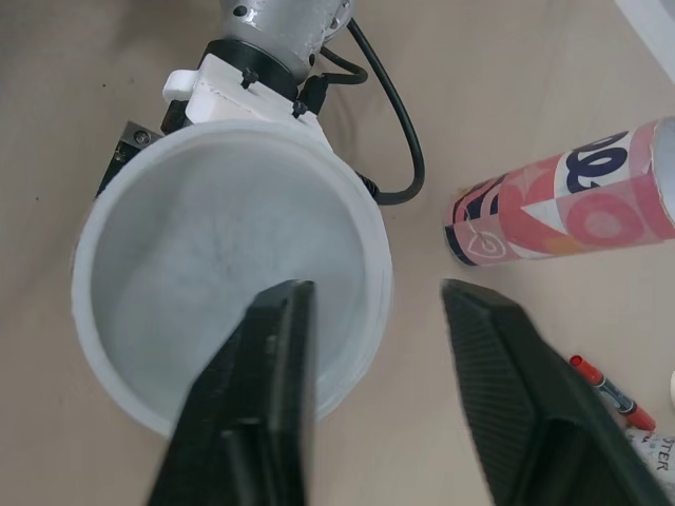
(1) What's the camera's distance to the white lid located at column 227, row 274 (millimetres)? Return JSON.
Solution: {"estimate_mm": 110}
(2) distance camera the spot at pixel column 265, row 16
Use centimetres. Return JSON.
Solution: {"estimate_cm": 17.2}
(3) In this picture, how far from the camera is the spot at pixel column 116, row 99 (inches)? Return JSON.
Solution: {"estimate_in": 8.4}
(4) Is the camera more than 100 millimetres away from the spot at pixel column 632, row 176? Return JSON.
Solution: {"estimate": true}
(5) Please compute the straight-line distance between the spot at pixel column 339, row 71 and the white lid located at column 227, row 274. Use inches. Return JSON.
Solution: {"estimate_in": 8.5}
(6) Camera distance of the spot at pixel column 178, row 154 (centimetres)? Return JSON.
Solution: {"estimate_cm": 8.9}
